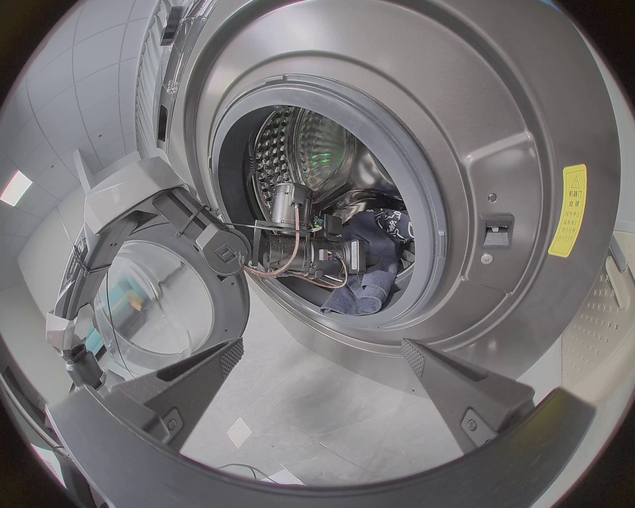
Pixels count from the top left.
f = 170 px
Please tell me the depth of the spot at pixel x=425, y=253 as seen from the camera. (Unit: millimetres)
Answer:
Somewhere near 113 millimetres.
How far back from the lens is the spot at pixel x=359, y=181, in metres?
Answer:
It's roughly 0.407 metres from the lens.
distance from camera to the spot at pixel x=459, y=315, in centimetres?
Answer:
Close to 12.9 centimetres.
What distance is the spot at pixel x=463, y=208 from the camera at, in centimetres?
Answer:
Maybe 8.5 centimetres.
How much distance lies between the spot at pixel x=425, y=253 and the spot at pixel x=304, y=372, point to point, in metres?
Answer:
About 0.593 metres.
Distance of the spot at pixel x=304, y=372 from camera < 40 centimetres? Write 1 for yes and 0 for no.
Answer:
0
